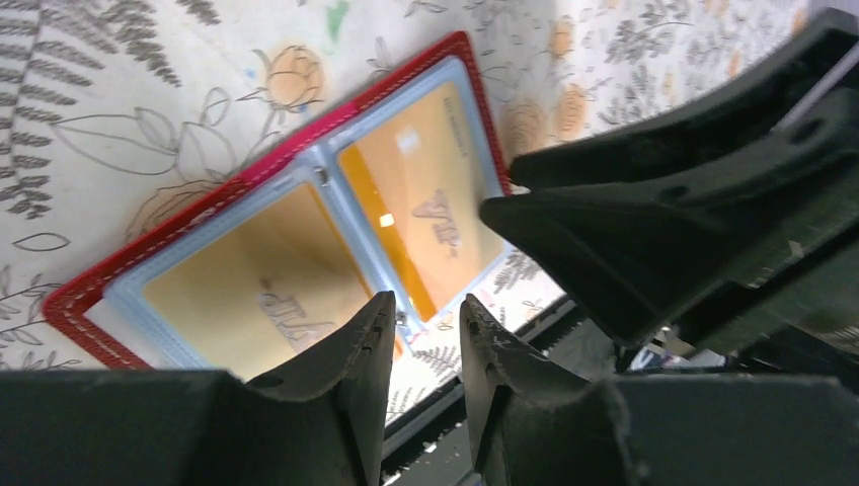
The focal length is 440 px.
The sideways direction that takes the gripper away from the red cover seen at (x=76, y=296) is right.
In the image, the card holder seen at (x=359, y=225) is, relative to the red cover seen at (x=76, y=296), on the right.
